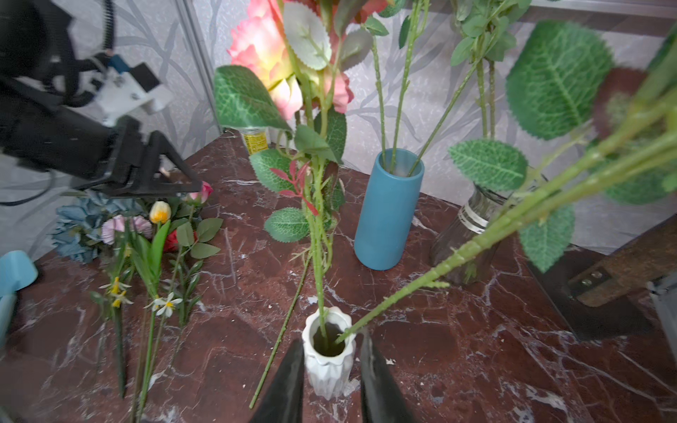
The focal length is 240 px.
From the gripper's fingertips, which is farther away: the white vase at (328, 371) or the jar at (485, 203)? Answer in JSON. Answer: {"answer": "jar"}
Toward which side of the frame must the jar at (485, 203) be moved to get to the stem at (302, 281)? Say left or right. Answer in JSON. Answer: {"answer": "left"}
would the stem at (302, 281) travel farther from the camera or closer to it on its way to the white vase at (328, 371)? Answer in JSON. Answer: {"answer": "closer"}
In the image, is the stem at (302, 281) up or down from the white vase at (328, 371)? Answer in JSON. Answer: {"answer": "up"}
